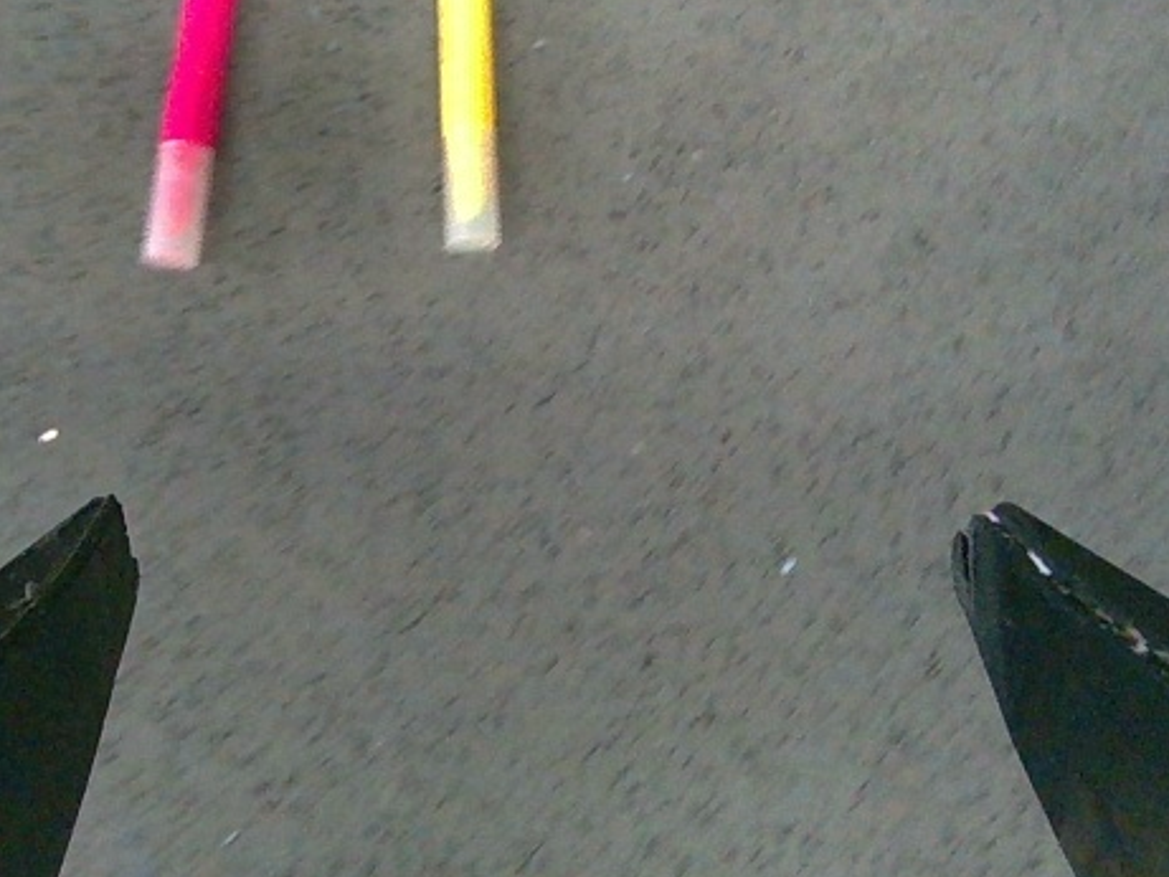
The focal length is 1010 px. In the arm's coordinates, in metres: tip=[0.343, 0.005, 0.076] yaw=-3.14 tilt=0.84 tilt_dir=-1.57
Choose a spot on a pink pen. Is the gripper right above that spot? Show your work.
Pink pen: pixel (204, 41)
Spot straight below the gripper: (463, 597)
Offset right in the image ~ -0.081 m
Offset up in the image ~ 0.158 m
Image right, in the arm's axes = (cos(yaw), sin(yaw)) = (cos(-3.14), sin(-3.14)) = (-1.000, -0.002)
Image up, in the arm's axes = (-sin(yaw), cos(yaw)) = (0.002, -1.000)
Move = offset right * image right + offset up * image up = -0.081 * (-1.000, -0.002) + 0.158 * (0.002, -1.000) = (0.081, -0.158) m
Goal = tip + move = (0.343, 0.005) + (0.081, -0.158) = (0.424, -0.153) m
Length of the move = sqrt(0.081**2 + (-0.158)**2) = 0.178 m
Lined up (within 0.02 m)? 0.178 >= 0.02, so no
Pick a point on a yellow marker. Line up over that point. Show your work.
Yellow marker: pixel (467, 41)
Spot straight below the gripper: (463, 597)
Offset right in the image ~ -0.002 m
Offset up in the image ~ 0.162 m
Image right, in the arm's axes = (cos(yaw), sin(yaw)) = (cos(-3.14), sin(-3.14)) = (-1.000, -0.002)
Image up, in the arm's axes = (-sin(yaw), cos(yaw)) = (0.002, -1.000)
Move = offset right * image right + offset up * image up = -0.002 * (-1.000, -0.002) + 0.162 * (0.002, -1.000) = (0.002, -0.162) m
Goal = tip + move = (0.343, 0.005) + (0.002, -0.162) = (0.345, -0.157) m
Length of the move = sqrt(0.002**2 + (-0.162)**2) = 0.162 m
Already lined up (within 0.02 m)? 0.162 >= 0.02, so no
